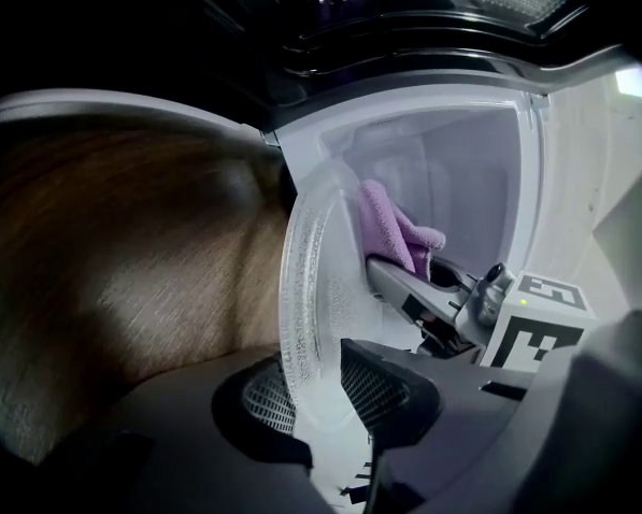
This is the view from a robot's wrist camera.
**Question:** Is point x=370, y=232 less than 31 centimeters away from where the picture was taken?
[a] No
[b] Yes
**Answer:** [b]

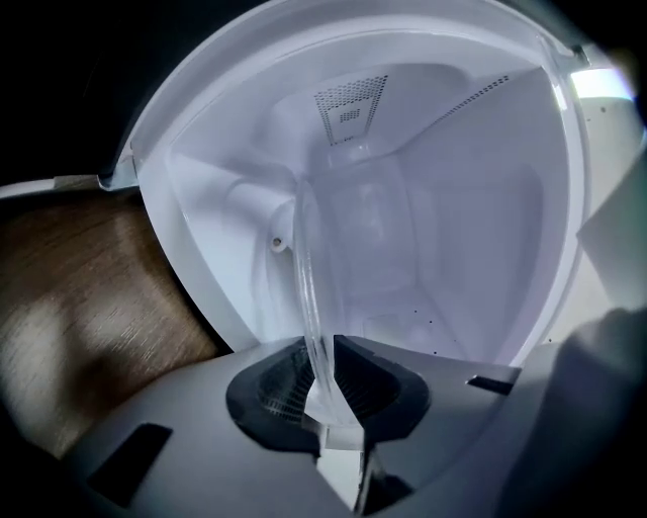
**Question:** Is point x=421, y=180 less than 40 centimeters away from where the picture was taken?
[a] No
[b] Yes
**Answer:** [b]

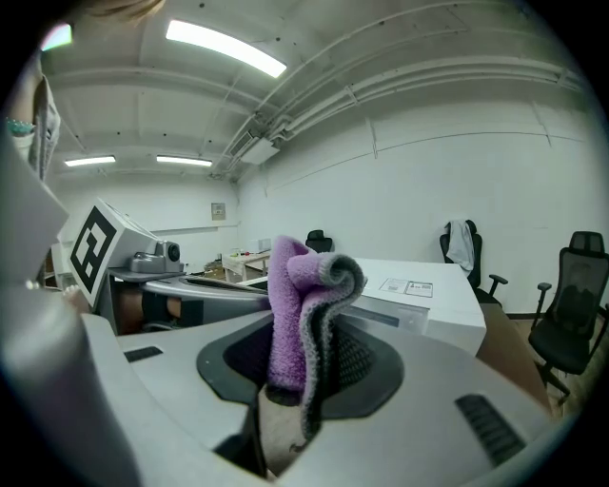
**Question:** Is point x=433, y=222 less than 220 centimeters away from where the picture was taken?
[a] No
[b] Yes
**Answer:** [b]

